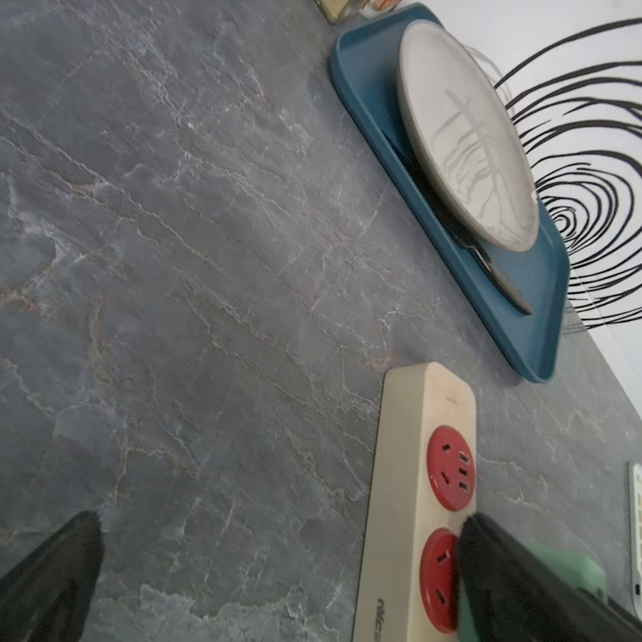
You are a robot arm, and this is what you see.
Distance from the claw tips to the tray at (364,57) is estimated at 31 centimeters.
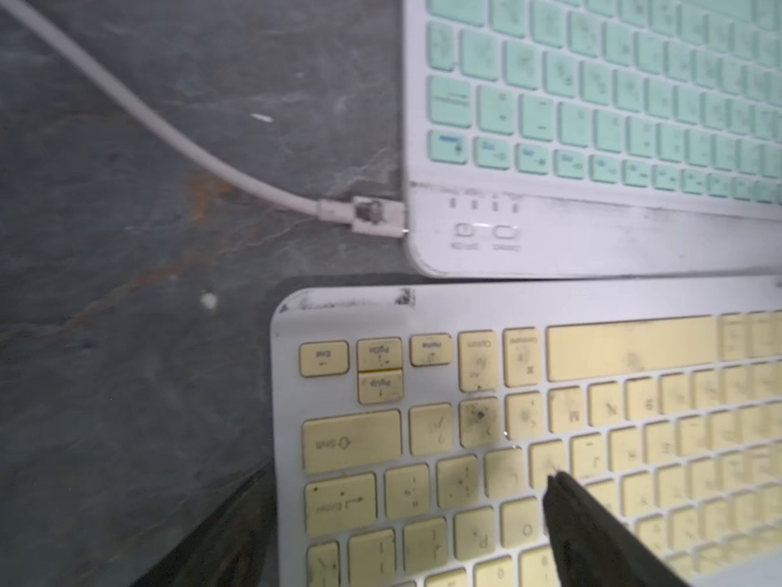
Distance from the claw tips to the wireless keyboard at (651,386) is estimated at 11 centimeters.
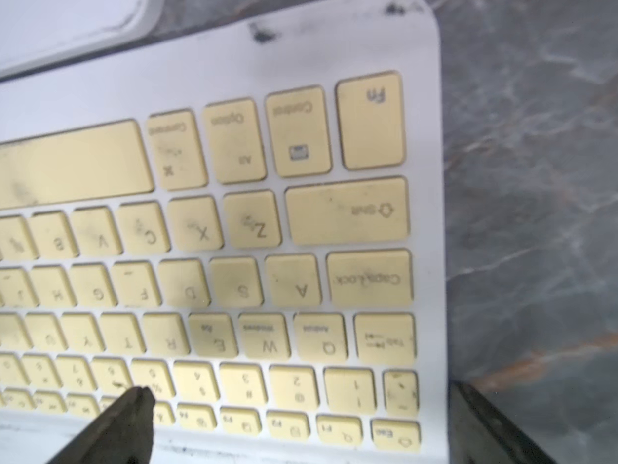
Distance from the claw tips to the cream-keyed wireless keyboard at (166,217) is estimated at 6 centimeters.
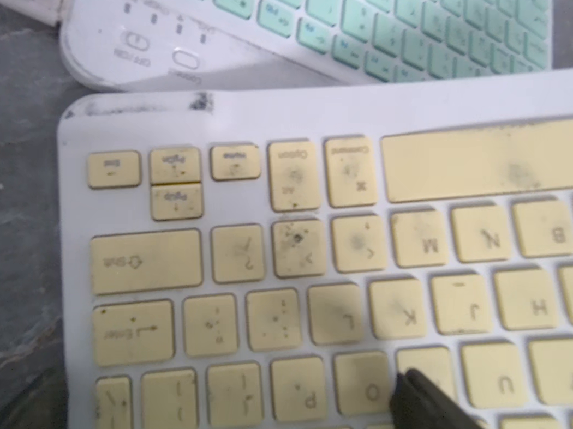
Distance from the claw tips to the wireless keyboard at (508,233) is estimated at 8 centimeters.
